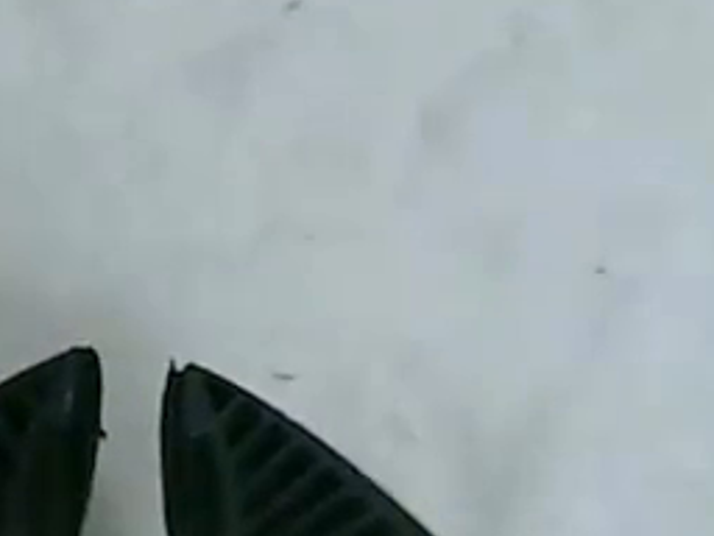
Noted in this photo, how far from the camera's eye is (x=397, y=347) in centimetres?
16.2

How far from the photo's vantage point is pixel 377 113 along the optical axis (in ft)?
0.54

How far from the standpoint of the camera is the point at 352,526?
4.18 inches

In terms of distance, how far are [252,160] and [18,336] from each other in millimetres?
38

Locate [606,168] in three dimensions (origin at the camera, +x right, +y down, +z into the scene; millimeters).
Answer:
(31, -13, 166)

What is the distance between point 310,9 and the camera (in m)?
0.17

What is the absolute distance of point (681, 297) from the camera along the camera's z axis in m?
0.17

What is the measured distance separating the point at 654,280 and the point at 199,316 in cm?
5.7

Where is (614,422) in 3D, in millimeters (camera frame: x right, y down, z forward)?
(32, 19, 162)

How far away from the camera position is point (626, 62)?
0.550 ft

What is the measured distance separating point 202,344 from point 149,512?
0.072 ft

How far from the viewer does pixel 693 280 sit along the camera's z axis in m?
0.17

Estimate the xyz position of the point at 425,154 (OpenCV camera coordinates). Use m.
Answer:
(0.009, -0.015, 0.165)

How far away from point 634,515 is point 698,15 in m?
0.06

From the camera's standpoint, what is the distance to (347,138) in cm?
16.4

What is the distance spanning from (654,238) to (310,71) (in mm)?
48

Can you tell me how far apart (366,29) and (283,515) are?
79mm

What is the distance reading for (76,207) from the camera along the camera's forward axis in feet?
0.52
